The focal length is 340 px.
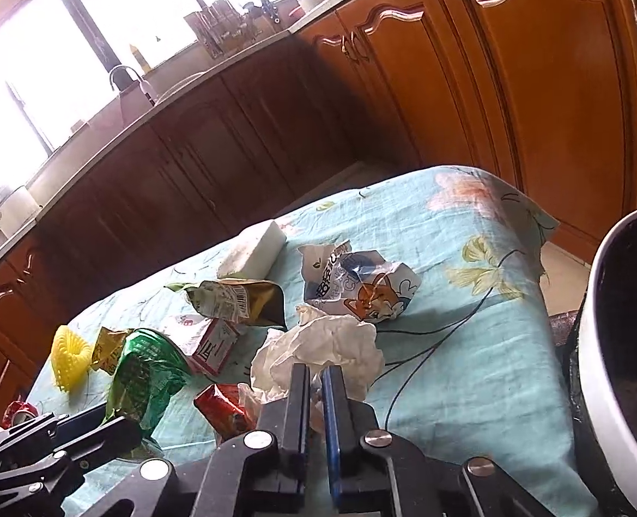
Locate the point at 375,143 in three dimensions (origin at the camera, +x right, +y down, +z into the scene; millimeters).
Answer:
(222, -455, 1254)

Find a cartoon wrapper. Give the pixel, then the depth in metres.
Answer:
[359, 286], 0.201 metres

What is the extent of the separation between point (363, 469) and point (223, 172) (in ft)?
4.623

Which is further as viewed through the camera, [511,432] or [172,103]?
[172,103]

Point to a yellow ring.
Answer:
[71,357]

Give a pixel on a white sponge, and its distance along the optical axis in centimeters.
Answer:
(253, 251), 32.0 centimeters

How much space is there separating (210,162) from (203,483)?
1403 mm

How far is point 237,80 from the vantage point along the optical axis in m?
1.199

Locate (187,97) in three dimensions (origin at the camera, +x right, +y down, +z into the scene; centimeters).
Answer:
(-51.5, -65.7, 116.5)

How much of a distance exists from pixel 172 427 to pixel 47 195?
6.452ft

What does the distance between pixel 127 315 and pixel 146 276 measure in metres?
1.118

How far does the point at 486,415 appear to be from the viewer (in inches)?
5.27

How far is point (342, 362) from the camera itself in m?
0.136

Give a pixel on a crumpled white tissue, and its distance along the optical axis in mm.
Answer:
(332, 349), 137 mm

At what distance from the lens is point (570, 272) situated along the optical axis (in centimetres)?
60.4

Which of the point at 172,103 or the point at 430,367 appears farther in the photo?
the point at 172,103

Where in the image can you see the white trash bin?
(632, 403)

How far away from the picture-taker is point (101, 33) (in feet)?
4.208

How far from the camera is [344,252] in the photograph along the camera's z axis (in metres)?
0.226

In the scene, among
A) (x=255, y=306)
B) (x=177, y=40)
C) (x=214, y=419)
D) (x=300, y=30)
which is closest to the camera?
(x=214, y=419)

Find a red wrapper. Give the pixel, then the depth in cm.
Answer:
(223, 406), 15.0 cm

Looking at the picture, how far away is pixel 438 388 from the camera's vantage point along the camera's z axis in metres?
0.159

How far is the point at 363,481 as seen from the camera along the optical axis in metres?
0.065
